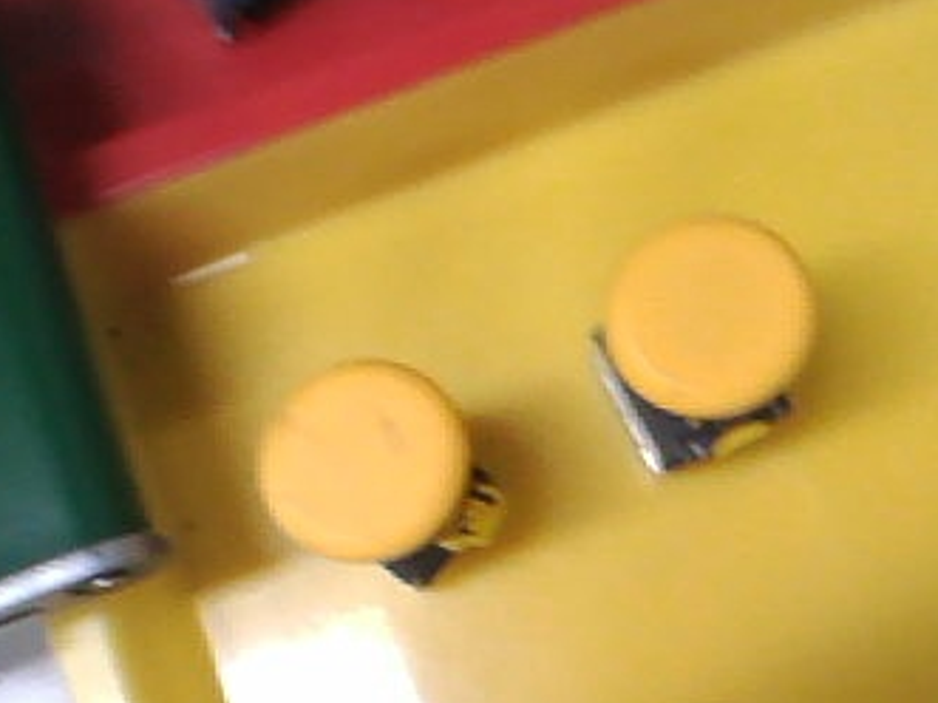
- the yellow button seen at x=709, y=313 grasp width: 0.04 meters.
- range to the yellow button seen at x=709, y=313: 0.25 meters.
